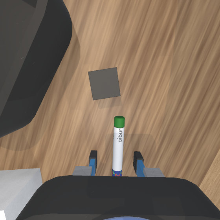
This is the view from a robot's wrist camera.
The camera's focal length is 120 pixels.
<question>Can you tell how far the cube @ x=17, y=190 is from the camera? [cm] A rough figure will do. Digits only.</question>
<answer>12</answer>
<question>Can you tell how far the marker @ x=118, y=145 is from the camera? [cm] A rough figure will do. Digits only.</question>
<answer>14</answer>
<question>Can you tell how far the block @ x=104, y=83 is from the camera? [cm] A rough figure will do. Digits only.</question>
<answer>12</answer>
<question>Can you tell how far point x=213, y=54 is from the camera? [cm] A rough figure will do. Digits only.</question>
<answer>14</answer>
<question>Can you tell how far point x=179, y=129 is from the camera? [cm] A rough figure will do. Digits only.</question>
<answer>16</answer>
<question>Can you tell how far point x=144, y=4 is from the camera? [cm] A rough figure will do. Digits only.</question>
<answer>13</answer>
